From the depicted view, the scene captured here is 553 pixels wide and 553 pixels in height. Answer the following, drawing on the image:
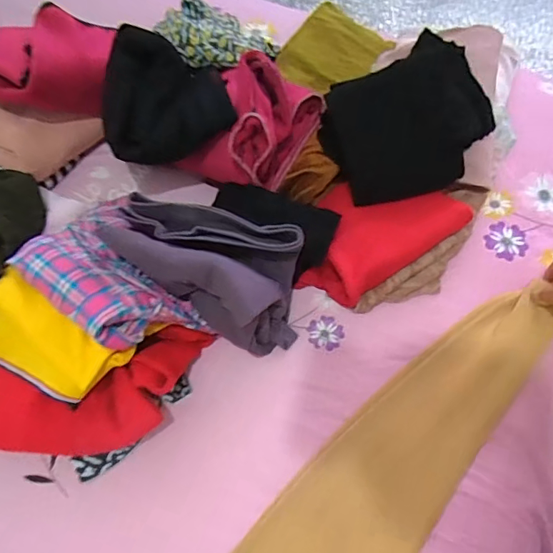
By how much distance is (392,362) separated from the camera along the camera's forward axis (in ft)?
1.964

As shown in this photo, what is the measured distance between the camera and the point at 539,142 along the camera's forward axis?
0.702 meters

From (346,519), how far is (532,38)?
1636mm

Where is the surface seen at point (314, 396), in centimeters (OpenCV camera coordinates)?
(4.7, 14.7, 57.8)

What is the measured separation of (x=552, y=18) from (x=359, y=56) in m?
1.207

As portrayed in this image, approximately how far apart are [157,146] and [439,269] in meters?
0.397

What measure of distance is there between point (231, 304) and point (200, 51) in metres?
0.404

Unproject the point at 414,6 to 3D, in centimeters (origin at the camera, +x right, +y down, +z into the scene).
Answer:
(46.7, -91.6, 160.1)

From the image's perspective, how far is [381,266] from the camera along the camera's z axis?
1.990 ft

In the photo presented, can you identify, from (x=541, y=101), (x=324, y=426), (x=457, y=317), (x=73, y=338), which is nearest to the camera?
(x=73, y=338)

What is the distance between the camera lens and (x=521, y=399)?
0.584 m

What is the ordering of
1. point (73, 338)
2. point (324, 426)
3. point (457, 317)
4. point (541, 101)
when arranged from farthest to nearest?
point (541, 101), point (457, 317), point (324, 426), point (73, 338)

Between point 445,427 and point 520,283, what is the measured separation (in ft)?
0.742

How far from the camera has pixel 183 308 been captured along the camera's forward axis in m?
0.537

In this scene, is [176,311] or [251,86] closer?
[176,311]

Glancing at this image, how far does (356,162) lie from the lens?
0.656 m

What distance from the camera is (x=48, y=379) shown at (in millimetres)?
510

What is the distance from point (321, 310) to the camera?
625 mm

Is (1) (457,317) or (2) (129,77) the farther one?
(1) (457,317)

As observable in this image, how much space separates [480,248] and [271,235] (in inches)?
12.17

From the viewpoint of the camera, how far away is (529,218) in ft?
2.199

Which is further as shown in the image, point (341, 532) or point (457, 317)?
point (457, 317)

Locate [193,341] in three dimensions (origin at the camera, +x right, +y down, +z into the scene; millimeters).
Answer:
(-101, 80, 578)
